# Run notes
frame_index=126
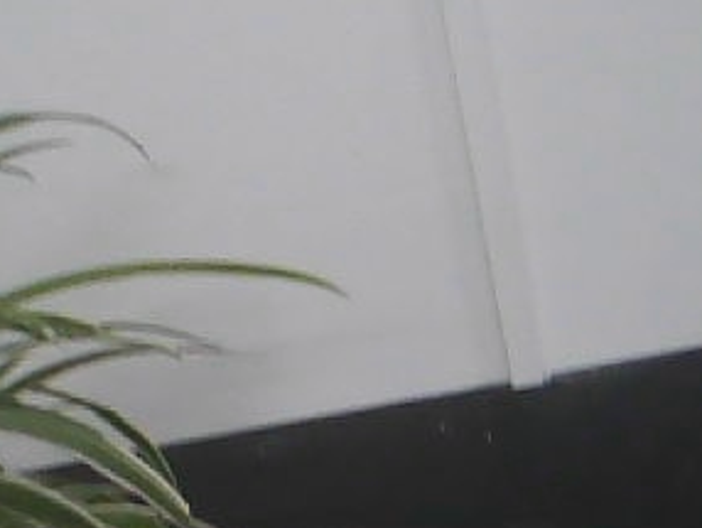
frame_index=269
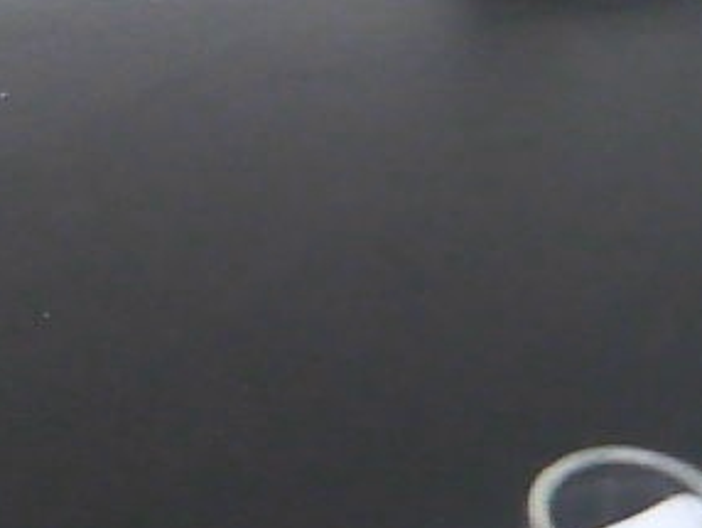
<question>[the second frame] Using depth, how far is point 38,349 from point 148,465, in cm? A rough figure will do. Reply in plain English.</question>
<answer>The actual distance between point 38,349 and point 148,465 is close to 6 cm.</answer>
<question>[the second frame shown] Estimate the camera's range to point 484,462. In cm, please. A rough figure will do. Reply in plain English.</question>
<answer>Looking through the camera, point 484,462 is about 32 cm away.</answer>
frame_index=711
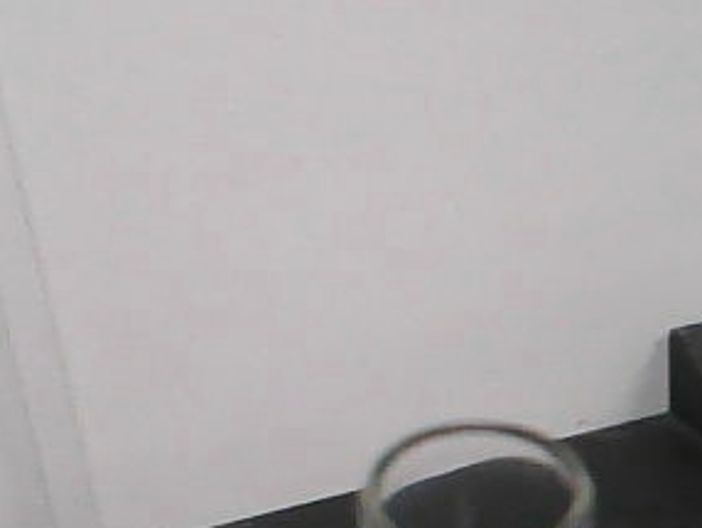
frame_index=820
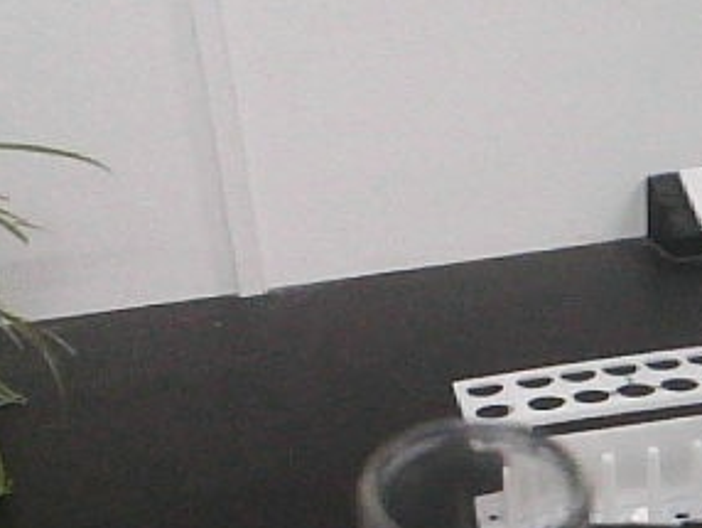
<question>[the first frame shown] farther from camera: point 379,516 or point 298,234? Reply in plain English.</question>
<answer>Checking point 379,516 against point 298,234, the farther from the camera turns out to be point 298,234.</answer>
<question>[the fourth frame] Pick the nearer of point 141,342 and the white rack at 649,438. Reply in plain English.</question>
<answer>For point 141,342 versus the white rack at 649,438, closer to the camera is the white rack at 649,438.</answer>
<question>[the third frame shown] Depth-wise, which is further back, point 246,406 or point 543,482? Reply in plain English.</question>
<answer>Of point 246,406 and point 543,482, the one farther from the camera is point 246,406.</answer>
